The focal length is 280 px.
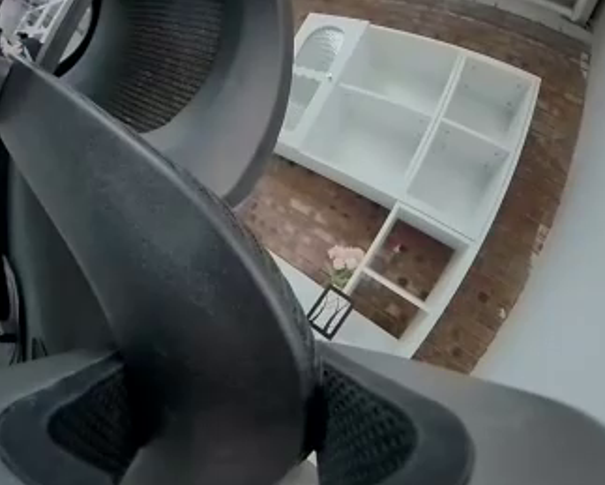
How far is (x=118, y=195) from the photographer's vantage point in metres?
0.058

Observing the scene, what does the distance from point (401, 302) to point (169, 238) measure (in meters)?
1.254

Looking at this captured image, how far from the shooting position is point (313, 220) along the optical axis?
1.349 m

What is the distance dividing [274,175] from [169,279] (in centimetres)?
141.2

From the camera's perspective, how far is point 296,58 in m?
1.107

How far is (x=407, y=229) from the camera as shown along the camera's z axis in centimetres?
121.9

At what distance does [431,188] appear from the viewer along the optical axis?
1143 mm

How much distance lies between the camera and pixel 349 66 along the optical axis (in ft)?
3.431

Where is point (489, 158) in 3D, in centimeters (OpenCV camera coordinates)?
(70.4, -28.4, 97.6)

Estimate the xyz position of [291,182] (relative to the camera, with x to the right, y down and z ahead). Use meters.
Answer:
(-0.050, -0.296, 1.392)

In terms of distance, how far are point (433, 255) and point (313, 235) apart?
523 mm

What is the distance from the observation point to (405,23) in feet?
4.227

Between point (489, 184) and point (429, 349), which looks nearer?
point (489, 184)

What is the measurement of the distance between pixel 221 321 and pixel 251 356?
11mm

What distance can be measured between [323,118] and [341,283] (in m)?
0.643

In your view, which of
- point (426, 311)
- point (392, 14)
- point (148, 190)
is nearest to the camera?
point (148, 190)

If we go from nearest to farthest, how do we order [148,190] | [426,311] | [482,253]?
[148,190]
[426,311]
[482,253]

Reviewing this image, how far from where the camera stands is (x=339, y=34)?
1.052 metres

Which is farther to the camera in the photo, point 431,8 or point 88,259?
point 431,8

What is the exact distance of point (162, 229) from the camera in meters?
0.060

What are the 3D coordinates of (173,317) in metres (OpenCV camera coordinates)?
(-0.030, 0.019, 0.063)

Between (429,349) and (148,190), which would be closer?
(148,190)

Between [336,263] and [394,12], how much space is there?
142.5cm
